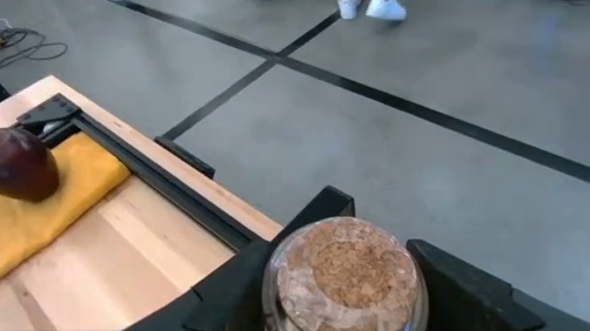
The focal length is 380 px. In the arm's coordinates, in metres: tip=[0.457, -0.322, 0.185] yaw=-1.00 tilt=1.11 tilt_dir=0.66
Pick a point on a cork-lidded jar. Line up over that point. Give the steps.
Cork-lidded jar: pixel (343, 295)
Where the gripper would land: (341, 261)
Offset right in the picture ≈ 0.001 m
Offset up in the picture ≈ -0.023 m
Picture right, in the arm's axes = (cos(yaw), sin(yaw)) = (cos(-1.00), sin(-1.00)) = (0.540, -0.841)
Picture up, in the arm's axes = (-sin(yaw), cos(yaw)) = (0.841, 0.540)
Move = offset right · picture right + offset up · picture up = 0.001 · (0.540, -0.841) + (-0.023) · (0.841, 0.540) = (-0.019, -0.013) m
Goal = tip + move = (0.457, -0.322) + (-0.019, -0.013) = (0.438, -0.335) m
Length of the move = √((-0.019)² + (-0.013)²) = 0.023 m
Already lined up (within 0.02 m)? 0.023 ≥ 0.02, so no
